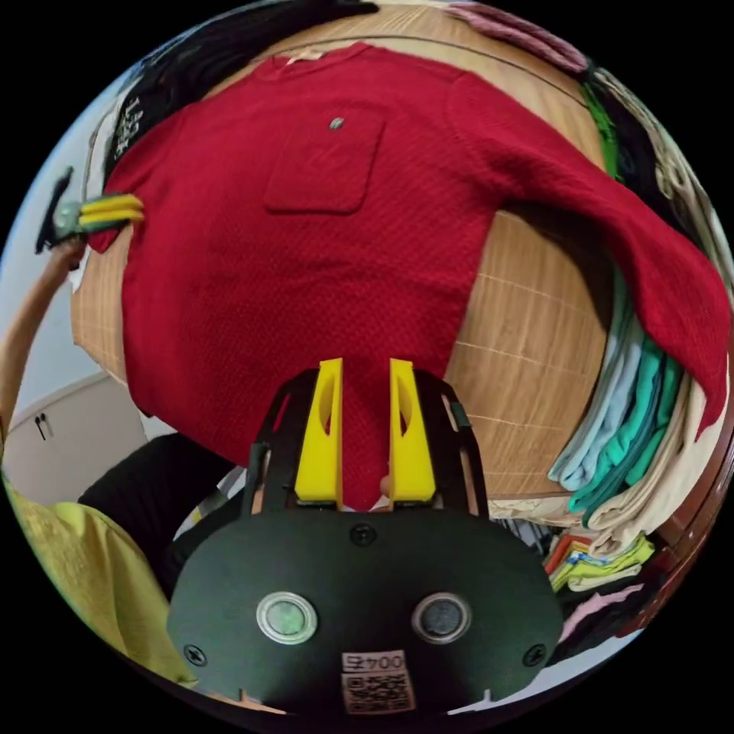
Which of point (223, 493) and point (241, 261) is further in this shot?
point (223, 493)

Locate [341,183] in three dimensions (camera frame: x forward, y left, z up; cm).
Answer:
(14.9, 2.4, 17.4)

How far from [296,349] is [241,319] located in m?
0.073

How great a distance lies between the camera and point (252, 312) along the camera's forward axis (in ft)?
0.650

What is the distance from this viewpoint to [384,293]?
0.578ft

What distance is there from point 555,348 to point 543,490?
20.8 centimetres

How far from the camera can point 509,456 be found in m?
0.204

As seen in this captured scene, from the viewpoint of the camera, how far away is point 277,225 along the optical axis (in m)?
0.170

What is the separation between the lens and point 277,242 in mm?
176

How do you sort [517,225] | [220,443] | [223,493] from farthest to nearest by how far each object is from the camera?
[223,493], [220,443], [517,225]

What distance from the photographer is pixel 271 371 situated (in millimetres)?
212

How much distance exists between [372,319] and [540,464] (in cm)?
27.1

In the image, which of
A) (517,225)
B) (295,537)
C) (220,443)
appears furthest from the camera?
(220,443)

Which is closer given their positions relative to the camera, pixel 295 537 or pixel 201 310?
pixel 295 537

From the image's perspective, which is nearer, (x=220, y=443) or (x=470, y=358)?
(x=470, y=358)

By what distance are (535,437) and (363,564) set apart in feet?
0.828

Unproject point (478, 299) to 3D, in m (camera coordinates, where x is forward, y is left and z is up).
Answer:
(0.172, -0.100, 0.067)

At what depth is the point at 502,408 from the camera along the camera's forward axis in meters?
0.193

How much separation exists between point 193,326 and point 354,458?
0.257 meters

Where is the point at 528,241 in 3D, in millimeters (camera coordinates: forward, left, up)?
(147, -155, 126)

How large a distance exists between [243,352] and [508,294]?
0.276 m

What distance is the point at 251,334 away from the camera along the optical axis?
20.5 cm

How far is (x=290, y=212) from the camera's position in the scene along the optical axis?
0.542 ft
